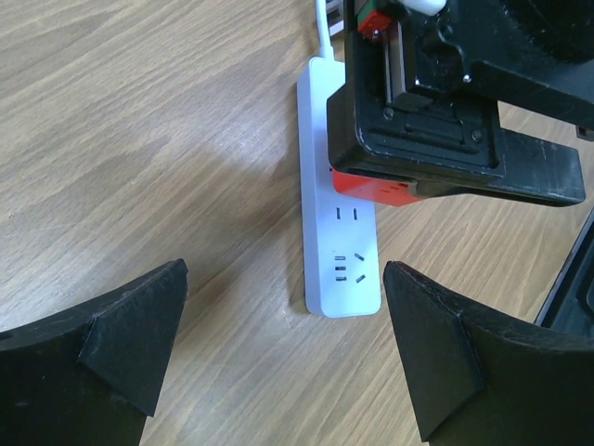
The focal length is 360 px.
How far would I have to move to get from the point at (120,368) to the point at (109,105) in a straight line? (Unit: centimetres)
Around 17.3 cm
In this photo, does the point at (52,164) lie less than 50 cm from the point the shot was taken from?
Yes
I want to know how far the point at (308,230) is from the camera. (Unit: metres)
Around 0.237 m
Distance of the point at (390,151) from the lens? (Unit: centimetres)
Around 8.6 cm
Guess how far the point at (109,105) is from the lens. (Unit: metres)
Around 0.213 m
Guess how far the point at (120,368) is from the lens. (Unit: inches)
Around 3.8 in
